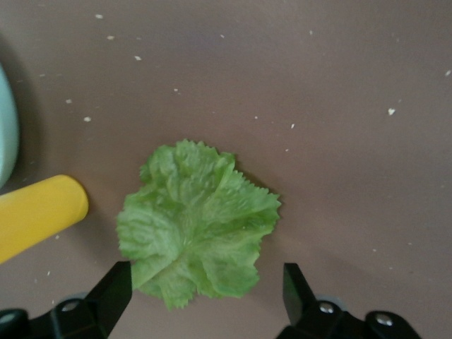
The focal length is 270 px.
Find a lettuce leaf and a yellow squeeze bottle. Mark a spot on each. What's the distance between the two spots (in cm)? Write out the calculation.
Lettuce leaf: pixel (192, 229), depth: about 20.2 cm
Yellow squeeze bottle: pixel (44, 207), depth: about 21.4 cm
Offset in the image plane: about 11.9 cm
Depth offset = 21.4 - 20.2 = 1.2 cm
Total distance = sqrt(offset in the image plane^2 + depth offset^2) = sqrt(11.9^2 + 1.2^2) = 12.0 cm
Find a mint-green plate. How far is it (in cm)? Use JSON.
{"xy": [8, 114], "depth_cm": 22.7}
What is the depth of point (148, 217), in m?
0.212
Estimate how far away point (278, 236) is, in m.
0.191
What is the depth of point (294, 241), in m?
0.188
